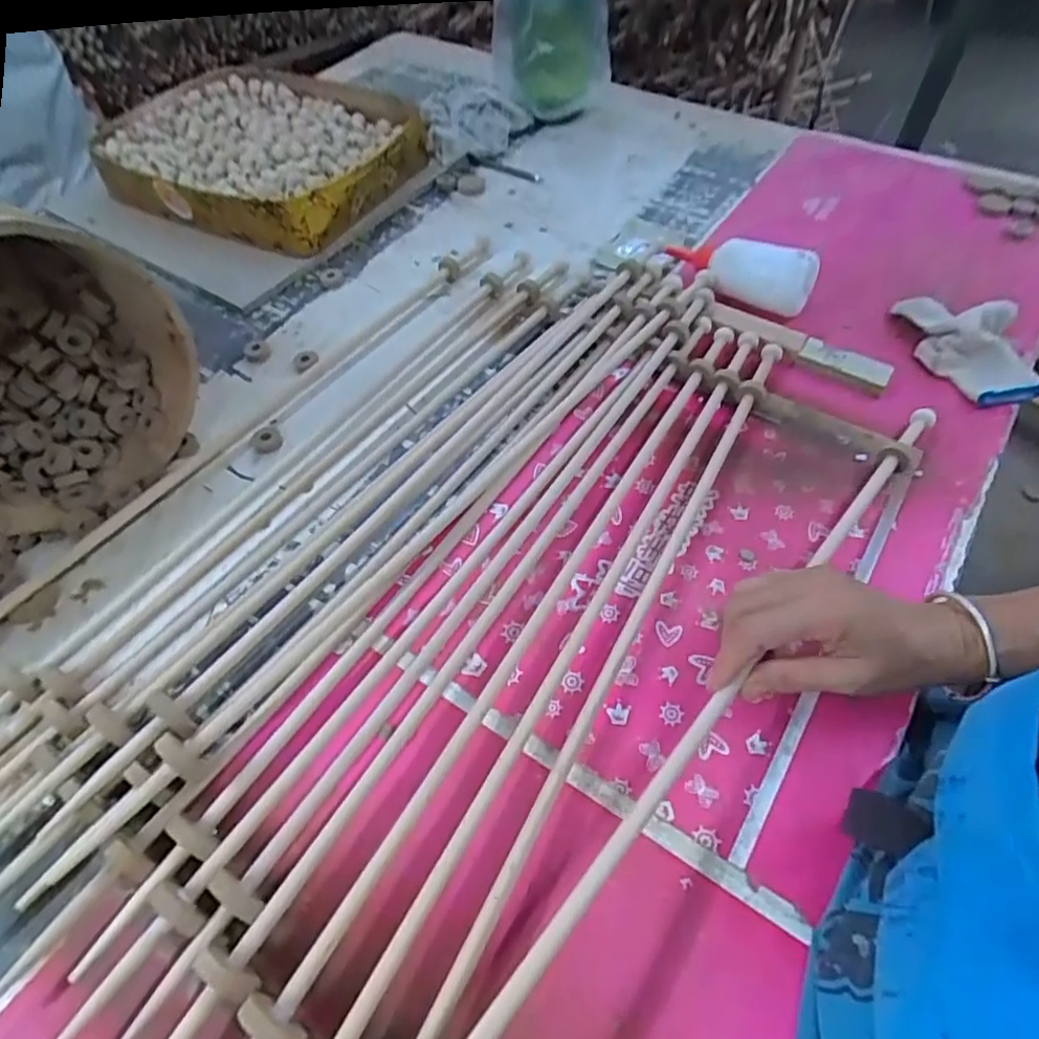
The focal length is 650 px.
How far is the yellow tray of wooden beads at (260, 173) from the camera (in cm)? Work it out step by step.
Endpoints: (105, 123), (399, 188)
True size ≈ 40.2 cm
Apparent size = √((399 − 105)² + (188 − 123)²) = 301 px
Distance from the camera = focal length × true size / apparent size = 650 × 40.2 / 301 = 86.8 cm
